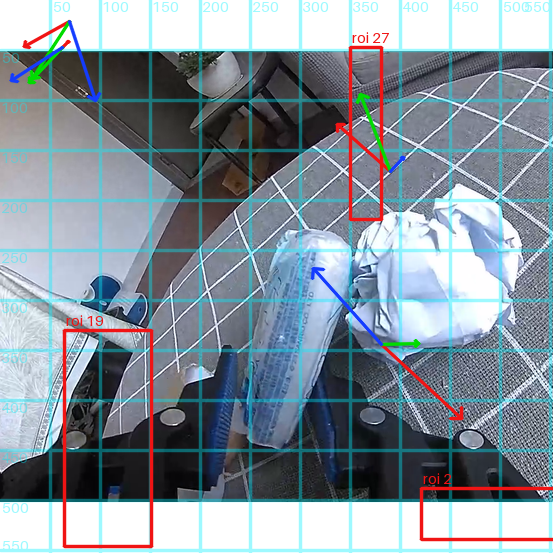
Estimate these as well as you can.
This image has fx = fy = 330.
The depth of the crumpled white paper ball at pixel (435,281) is 3.1 inches.
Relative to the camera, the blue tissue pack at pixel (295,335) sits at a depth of 3.7 inches.
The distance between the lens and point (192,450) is 2.8 inches.
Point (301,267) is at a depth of 3.6 inches.
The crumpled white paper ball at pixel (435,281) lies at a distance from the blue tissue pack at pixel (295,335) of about 1.6 inches.
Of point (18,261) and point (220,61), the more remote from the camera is point (18,261).
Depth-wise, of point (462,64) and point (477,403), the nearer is point (477,403).
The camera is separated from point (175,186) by 92.7 inches.
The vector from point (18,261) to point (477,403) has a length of 82.0 inches.
